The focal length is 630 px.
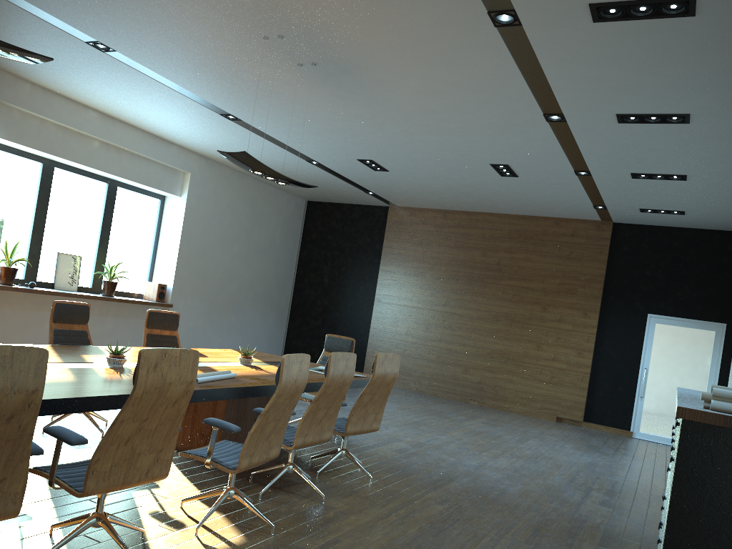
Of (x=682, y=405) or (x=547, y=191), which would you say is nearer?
(x=682, y=405)

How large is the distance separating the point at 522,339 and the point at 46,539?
9.68 meters

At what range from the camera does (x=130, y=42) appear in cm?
625

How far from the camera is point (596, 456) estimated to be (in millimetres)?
8513

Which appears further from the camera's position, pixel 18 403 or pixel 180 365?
pixel 180 365

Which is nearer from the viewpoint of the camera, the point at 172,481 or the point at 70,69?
the point at 172,481

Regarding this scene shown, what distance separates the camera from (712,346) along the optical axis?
10.6 meters

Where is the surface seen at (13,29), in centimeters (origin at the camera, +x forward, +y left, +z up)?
(640, 356, 277)

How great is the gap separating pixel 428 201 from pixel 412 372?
340 centimetres

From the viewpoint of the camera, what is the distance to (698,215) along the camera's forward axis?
32.3 ft

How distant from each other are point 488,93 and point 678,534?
14.5 ft

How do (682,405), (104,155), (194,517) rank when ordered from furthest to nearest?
(104,155)
(194,517)
(682,405)

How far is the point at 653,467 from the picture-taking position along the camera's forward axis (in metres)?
8.31

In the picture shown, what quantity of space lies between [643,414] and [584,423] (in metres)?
1.00

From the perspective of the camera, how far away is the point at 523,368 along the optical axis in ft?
38.7

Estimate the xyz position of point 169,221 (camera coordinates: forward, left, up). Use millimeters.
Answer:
(11114, 3456, 1436)

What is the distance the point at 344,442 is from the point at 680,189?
5.93 m

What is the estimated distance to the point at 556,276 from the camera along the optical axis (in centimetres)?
1165

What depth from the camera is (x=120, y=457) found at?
3.08m

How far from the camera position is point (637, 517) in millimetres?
5662

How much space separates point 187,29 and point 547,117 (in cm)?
362

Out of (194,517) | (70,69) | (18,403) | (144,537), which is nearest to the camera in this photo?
(18,403)

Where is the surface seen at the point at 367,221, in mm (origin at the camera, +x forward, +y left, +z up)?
(13575, -38, 1754)
